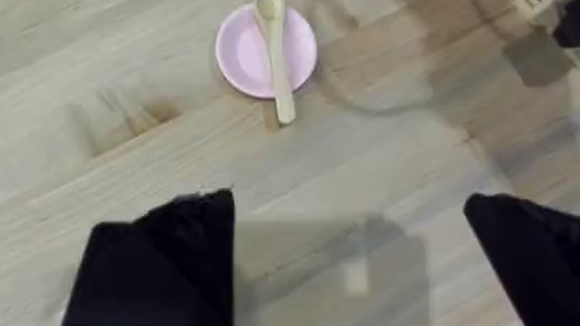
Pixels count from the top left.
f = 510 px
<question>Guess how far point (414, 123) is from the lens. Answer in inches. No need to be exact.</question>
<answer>17 inches, roughly.</answer>
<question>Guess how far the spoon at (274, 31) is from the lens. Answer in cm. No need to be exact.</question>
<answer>Estimated at 40 centimeters.</answer>
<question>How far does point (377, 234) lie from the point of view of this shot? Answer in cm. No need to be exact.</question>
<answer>40 centimeters.</answer>
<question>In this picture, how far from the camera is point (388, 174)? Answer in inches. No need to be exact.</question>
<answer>Somewhere near 16 inches.</answer>
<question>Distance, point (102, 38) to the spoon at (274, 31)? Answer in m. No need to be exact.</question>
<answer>About 0.14 meters, straight-line.</answer>
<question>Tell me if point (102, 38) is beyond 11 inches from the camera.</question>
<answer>yes</answer>
